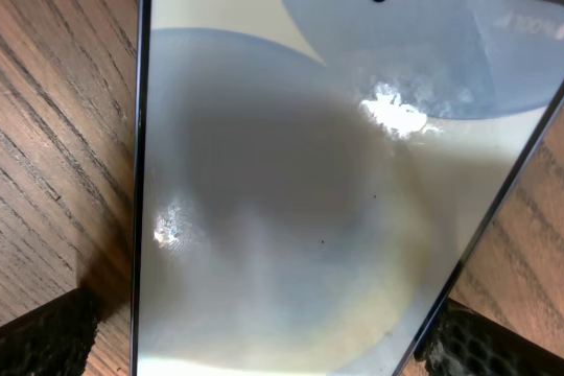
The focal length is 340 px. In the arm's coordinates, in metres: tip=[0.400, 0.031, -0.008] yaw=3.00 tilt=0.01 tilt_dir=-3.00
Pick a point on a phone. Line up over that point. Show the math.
Phone: pixel (344, 116)
Where the gripper would land: (256, 308)
Gap right in the image ≈ 0.018 m
Gap up in the image ≈ 0.055 m
Image right, in the arm's axes = (cos(yaw), sin(yaw)) = (cos(3.00), sin(3.00)) = (-0.990, 0.141)
Image up, in the arm's axes = (-sin(yaw), cos(yaw)) = (-0.141, -0.990)
Move = gap right · image right + gap up · image up = 0.018 · (-0.990, 0.141) + 0.055 · (-0.141, -0.990) = (-0.026, -0.052) m
Goal = tip + move = (0.400, 0.031) + (-0.026, -0.052) = (0.374, -0.021) m
Length of the move = √((-0.026)² + (-0.052)²) = 0.058 m
Lined up already (within 0.02 m)? 0.058 ≥ 0.02, so no
